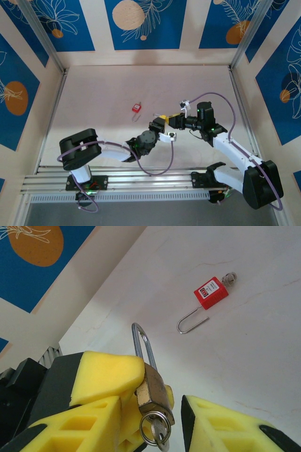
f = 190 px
Relative to my fingertips, how far to the side is the key at 162,438? Use mm. Format: JSON Positive means right. -> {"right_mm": 5}
From the wrist camera view, how far is the brass padlock at 149,388 from the fingertips? Use mm. Format: JSON -> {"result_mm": 10}
Which direction along the image's vertical axis must the gripper shift to point at the key at 162,438? Format: JSON -> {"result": "down"}
